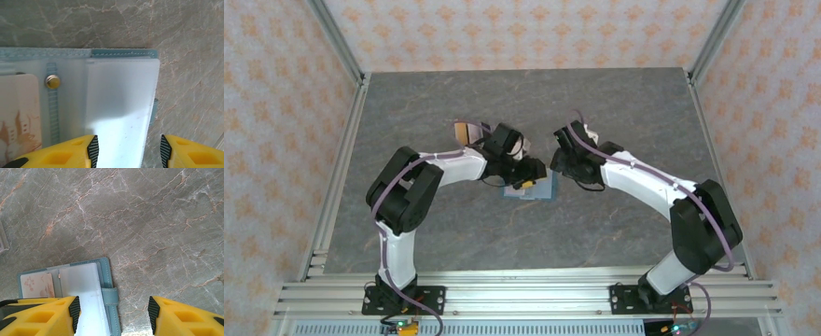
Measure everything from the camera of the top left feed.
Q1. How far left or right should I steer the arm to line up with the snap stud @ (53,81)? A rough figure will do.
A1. left 4 cm

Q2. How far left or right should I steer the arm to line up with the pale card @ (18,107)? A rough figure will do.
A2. left 4 cm

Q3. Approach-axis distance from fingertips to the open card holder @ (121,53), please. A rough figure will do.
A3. 3 cm

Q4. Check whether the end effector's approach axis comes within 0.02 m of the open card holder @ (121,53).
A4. nope

